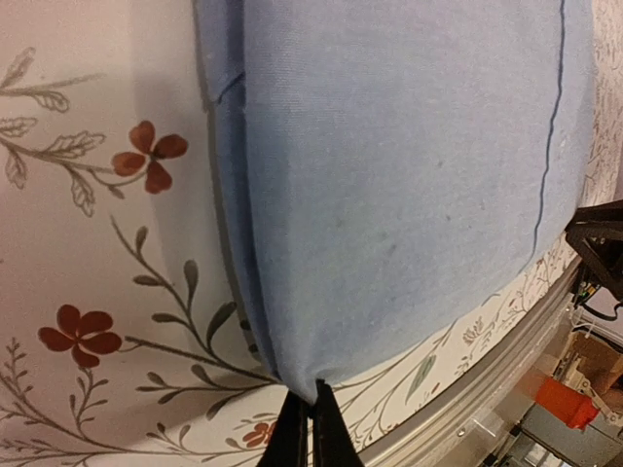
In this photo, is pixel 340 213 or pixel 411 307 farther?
pixel 411 307

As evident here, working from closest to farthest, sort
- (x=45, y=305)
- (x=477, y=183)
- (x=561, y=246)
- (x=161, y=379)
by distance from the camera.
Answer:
(x=45, y=305) < (x=161, y=379) < (x=477, y=183) < (x=561, y=246)

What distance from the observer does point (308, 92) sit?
6.6cm

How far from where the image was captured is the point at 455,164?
10.5cm

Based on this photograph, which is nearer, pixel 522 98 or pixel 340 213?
pixel 340 213

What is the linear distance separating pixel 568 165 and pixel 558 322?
316 millimetres

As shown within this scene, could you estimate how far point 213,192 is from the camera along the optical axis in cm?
7.2

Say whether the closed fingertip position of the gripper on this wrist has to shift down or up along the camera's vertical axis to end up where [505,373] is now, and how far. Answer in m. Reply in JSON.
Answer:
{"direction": "down", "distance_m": 0.096}

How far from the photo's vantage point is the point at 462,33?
0.290 ft

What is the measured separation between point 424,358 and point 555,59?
178 millimetres

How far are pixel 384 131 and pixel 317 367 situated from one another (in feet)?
0.232

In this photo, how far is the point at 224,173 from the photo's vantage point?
70mm

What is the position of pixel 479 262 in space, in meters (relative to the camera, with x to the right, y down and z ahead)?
(0.080, 0.016, 0.142)

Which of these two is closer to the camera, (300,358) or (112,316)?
(112,316)

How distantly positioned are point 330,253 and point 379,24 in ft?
0.196

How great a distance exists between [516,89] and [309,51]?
0.107 metres

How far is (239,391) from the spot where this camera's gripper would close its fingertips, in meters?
0.022

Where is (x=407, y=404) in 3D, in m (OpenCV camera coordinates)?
(0.056, 0.099, 0.164)

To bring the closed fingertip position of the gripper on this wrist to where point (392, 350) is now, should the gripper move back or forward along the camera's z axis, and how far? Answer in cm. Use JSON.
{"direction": "forward", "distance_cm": 3.2}

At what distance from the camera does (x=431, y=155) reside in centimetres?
9.7

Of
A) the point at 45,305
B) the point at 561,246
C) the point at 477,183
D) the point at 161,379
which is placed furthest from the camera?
the point at 561,246

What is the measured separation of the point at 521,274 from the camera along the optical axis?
0.656 ft

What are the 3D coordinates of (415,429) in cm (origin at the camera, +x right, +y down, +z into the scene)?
(7.3, 13.7, 19.1)

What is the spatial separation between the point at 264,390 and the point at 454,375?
0.482ft

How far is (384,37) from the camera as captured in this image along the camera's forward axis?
0.238ft

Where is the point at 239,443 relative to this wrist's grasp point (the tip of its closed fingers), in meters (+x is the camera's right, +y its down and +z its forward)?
(-0.026, 0.027, 0.010)

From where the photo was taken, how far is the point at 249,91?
0.062 metres
